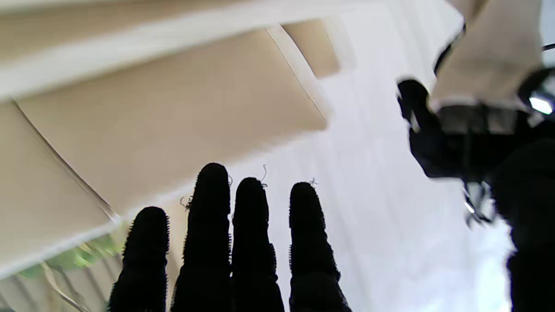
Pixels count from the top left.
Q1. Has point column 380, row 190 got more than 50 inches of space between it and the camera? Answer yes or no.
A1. No

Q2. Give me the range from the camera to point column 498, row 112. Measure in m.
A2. 0.146

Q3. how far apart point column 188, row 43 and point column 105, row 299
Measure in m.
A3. 0.410

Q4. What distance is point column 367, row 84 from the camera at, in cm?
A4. 54.8

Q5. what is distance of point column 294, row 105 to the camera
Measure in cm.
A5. 47.2

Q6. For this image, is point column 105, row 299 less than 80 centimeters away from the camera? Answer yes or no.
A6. Yes

